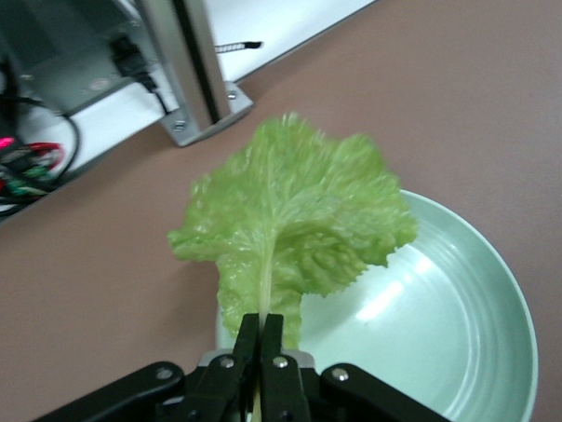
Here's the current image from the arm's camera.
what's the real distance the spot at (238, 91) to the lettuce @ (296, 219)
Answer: Estimated: 20.8 cm.
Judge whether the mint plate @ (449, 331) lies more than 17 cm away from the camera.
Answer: Yes
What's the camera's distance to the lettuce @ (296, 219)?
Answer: Looks like 18.1 cm.
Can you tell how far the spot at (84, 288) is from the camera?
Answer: 27.9 cm, roughly.
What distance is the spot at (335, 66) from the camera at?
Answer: Approximately 36.9 cm.
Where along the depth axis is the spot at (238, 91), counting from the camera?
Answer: 34.5 cm from the camera.
